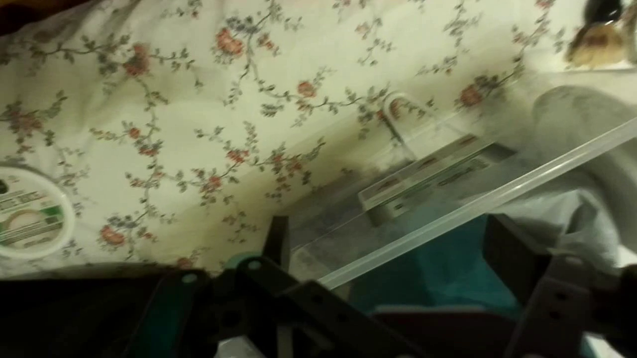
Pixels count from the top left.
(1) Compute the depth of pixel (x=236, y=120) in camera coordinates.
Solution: Looks like 0.49 metres.
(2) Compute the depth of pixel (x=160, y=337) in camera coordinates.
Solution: Looks like 0.09 metres.
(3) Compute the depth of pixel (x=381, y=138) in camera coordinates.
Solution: Looks like 0.52 metres.
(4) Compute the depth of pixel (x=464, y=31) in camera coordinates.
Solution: Looks like 0.48 metres.
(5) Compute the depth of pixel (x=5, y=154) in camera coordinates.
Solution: Looks like 0.48 metres.
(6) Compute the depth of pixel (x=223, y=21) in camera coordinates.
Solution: Looks like 0.45 metres.
